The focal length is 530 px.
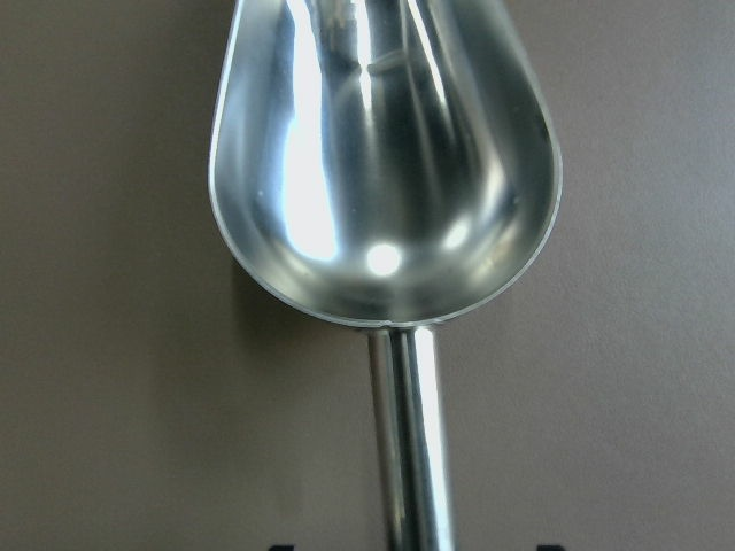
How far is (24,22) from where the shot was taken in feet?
0.63

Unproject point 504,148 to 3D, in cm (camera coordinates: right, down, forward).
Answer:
(4.3, -3.9, 16.6)

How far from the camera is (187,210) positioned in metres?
0.19

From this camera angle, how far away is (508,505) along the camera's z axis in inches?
7.15

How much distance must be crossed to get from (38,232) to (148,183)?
0.04 metres

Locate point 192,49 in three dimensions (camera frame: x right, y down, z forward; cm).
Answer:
(-6.4, -8.1, 19.3)

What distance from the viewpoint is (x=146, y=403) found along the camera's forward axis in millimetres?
182

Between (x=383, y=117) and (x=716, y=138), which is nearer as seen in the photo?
(x=383, y=117)

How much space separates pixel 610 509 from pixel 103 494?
0.567 feet

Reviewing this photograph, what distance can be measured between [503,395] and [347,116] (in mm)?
108

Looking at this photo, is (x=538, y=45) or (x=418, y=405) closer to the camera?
(x=418, y=405)

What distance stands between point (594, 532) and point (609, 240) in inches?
3.98

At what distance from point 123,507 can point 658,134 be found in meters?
0.23

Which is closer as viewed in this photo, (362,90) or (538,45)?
(362,90)

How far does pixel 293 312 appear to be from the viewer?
186 millimetres

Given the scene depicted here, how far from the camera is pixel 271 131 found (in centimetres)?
16.1

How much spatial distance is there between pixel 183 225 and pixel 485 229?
0.10 meters

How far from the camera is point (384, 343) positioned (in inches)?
6.55

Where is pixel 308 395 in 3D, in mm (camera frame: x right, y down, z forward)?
(-21, 42, 183)

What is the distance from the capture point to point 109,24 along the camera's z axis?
19.3 centimetres

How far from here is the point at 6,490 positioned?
0.18m
